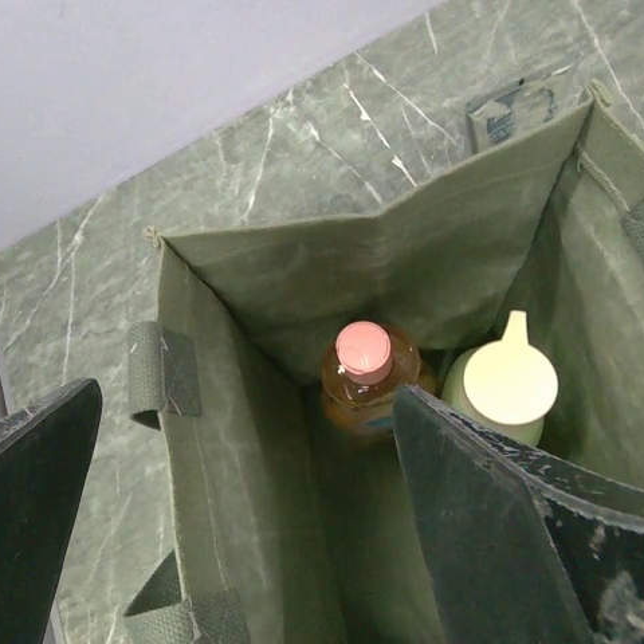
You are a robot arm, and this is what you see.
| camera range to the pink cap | 29.8 centimetres. |
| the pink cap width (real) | 3.0 centimetres. |
